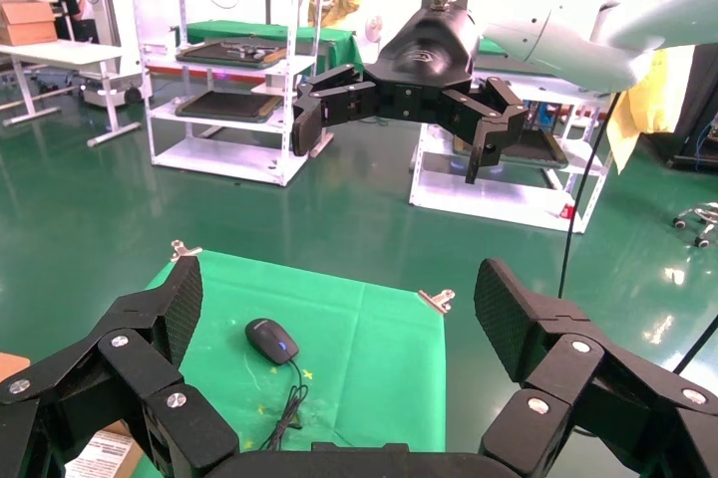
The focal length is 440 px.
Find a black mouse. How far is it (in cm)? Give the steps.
Position in the image: (268, 338)
Edge pixels: (252, 321), (289, 359)
Apparent size = √((289 - 252)² + (359 - 321)²) = 53 px
True size ≈ 8.7 cm
Depth = focal length × true size / apparent size = 440 × 8.7 / 53 = 72.2 cm
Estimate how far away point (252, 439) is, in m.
0.585
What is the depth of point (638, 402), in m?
0.094
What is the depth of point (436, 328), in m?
0.769
